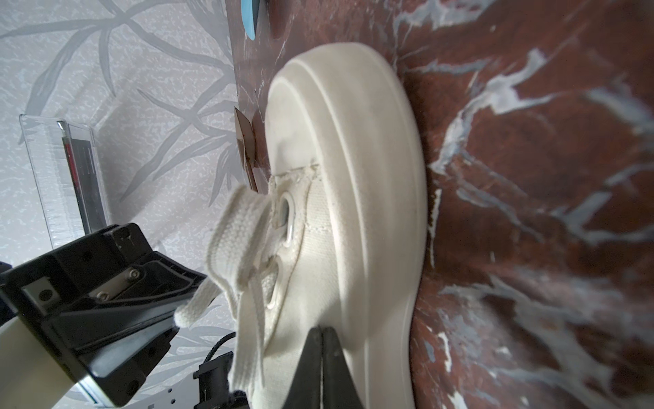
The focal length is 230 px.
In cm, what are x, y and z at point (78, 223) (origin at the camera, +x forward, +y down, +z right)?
(45.1, 3.0, -47.1)

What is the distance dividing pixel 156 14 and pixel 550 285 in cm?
79.0

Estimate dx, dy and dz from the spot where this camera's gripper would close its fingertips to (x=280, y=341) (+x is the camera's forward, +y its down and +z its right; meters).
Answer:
(0.007, 0.005, -0.016)

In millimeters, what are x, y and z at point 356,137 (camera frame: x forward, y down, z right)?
(82, -23, 13)

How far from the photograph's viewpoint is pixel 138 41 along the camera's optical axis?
537 mm

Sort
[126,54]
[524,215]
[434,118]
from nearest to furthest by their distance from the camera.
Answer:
[524,215], [434,118], [126,54]

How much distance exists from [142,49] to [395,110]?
70.8 centimetres

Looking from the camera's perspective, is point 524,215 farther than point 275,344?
No

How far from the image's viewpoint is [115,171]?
0.558m

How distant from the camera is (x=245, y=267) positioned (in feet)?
0.294

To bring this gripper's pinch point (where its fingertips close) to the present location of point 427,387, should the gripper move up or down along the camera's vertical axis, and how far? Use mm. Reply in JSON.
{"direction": "down", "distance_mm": 32}

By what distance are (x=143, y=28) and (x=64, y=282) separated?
2.080 ft

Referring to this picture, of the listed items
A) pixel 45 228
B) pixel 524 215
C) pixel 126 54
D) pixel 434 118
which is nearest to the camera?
pixel 524 215

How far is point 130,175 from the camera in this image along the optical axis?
22.47 inches

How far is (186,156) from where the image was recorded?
2.005 feet

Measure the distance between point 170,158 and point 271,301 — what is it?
0.633m

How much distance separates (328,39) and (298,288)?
14.5 cm

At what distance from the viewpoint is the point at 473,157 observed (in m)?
0.077

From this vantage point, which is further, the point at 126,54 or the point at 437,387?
the point at 126,54

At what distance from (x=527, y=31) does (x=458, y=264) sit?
70mm

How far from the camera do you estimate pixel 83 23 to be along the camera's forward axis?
1.628 ft

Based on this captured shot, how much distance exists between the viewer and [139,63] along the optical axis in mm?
544

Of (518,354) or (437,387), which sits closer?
(518,354)

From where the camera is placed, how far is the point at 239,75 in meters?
0.499

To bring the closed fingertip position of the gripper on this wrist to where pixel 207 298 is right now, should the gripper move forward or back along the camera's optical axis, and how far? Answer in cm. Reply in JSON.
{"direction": "forward", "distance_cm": 2.9}

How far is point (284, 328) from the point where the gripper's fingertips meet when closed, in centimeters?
1.5

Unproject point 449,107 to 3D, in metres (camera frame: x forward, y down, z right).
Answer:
(0.082, -0.033, 0.047)
